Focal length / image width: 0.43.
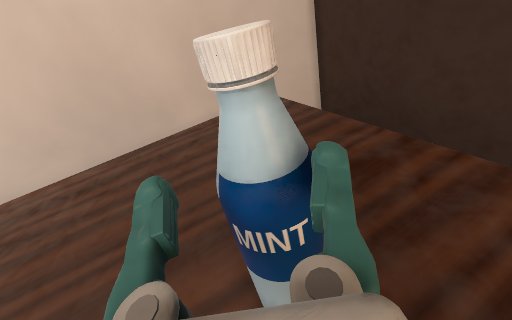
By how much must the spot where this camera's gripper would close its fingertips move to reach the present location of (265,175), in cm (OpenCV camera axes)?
(1.2, 0.0, -0.8)

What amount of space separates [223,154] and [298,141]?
0.132ft

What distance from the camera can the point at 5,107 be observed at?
514 millimetres

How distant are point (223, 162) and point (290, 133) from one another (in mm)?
38

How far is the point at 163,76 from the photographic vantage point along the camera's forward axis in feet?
2.104

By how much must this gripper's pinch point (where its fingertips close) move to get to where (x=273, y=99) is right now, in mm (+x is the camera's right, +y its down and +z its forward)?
(16, -37, -11)

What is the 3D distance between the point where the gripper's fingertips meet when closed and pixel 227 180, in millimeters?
8

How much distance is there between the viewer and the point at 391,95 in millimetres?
678

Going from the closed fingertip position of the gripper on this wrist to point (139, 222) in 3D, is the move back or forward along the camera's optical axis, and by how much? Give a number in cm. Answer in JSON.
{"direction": "back", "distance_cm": 2.4}

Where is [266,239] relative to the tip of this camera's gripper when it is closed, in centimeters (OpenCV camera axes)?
(1.4, 3.7, 0.8)

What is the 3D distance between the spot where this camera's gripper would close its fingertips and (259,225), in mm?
29

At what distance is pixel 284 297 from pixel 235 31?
0.170 metres

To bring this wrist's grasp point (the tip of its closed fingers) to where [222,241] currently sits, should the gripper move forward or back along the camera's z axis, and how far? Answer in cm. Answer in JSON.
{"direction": "forward", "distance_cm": 16.2}

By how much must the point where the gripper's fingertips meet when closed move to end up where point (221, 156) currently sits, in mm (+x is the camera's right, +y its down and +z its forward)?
(-11, -10, 2)

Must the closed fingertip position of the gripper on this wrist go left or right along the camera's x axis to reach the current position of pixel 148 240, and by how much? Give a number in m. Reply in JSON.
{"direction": "left", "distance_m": 0.033}

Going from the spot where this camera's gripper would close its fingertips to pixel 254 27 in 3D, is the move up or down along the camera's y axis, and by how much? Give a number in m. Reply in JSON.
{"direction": "up", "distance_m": 0.060}

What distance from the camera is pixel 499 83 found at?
46.7 cm

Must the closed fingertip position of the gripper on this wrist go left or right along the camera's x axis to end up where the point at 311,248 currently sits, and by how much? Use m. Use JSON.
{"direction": "right", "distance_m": 0.042}

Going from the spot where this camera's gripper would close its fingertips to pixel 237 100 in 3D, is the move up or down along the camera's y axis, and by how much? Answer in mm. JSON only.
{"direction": "up", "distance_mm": 35}

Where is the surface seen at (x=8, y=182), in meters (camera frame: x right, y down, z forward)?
(-0.609, 0.055, 0.568)
